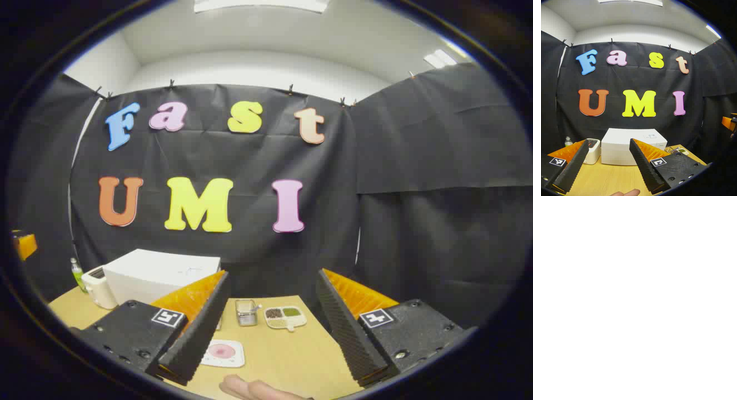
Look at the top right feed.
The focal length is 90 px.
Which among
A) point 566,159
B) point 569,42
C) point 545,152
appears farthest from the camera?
point 569,42

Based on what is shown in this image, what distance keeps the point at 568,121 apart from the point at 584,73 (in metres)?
0.61

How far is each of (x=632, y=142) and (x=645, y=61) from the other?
1000 mm

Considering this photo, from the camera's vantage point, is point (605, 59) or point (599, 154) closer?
point (599, 154)

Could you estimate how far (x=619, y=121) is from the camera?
0.82m

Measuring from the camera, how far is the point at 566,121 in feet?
2.28

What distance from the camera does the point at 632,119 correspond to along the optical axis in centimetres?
85.6

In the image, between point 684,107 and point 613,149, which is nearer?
point 613,149

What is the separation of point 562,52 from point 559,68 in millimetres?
252

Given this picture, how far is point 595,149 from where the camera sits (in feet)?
1.42

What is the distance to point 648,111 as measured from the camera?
0.90 m

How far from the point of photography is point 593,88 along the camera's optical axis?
31.97 inches

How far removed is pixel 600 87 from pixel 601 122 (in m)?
0.39

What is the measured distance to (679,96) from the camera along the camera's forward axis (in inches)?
37.67

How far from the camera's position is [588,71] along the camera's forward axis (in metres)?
0.82

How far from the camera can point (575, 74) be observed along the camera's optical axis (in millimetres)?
775

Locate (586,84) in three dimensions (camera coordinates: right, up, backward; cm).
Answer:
(-51.9, 16.6, -80.1)

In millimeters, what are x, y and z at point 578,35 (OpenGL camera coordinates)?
(-807, 1128, -860)

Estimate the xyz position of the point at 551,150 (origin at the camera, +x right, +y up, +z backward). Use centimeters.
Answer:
(-86.4, -66.2, -46.5)

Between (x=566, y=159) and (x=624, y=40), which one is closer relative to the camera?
(x=566, y=159)

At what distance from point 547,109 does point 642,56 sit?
122.1 cm

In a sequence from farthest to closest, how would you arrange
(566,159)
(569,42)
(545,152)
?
(569,42)
(545,152)
(566,159)

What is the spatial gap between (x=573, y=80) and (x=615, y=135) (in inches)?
29.99
